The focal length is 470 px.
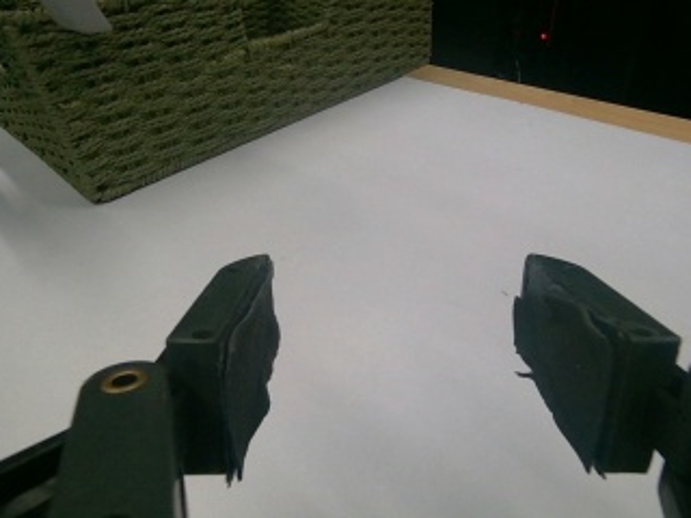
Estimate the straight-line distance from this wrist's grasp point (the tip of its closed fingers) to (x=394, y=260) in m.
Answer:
0.150

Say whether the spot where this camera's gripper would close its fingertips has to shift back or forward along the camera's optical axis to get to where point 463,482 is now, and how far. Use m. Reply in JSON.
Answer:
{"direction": "forward", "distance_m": 0.051}

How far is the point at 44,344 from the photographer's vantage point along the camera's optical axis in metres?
0.230

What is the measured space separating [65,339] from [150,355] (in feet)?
0.157

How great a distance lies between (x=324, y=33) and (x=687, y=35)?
57.09 inches

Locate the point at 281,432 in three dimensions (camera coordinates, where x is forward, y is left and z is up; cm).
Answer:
(18.4, 2.5, -6.8)

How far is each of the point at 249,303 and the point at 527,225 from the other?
0.234 meters

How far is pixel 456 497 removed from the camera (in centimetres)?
15.9

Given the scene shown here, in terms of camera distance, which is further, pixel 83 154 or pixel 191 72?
pixel 191 72

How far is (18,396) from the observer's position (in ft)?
0.679

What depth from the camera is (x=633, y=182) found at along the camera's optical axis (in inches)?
11.98

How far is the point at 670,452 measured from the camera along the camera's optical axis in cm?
6.5

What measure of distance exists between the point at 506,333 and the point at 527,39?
1.938 metres

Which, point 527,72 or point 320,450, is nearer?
point 320,450

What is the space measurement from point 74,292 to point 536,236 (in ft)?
0.856

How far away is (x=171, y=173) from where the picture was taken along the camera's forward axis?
358mm

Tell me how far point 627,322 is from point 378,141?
0.326 metres

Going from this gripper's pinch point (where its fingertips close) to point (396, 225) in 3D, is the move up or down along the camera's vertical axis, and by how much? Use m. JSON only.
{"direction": "up", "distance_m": 0.027}

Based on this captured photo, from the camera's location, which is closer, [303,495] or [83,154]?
[303,495]

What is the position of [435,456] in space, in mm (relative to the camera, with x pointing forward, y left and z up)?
(171, -33, -73)

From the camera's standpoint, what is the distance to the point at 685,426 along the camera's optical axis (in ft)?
0.204

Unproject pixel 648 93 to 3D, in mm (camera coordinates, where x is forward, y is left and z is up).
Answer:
(1480, -978, 532)

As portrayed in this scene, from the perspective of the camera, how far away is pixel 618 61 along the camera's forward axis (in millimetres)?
1536

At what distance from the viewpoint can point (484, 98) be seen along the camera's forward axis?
1.425 feet

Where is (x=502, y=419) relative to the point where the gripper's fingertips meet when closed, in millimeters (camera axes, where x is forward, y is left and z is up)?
(68, -50, -56)

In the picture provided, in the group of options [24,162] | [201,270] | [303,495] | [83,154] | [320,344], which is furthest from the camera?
[24,162]

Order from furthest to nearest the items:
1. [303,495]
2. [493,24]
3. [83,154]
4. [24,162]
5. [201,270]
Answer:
[493,24], [24,162], [83,154], [201,270], [303,495]
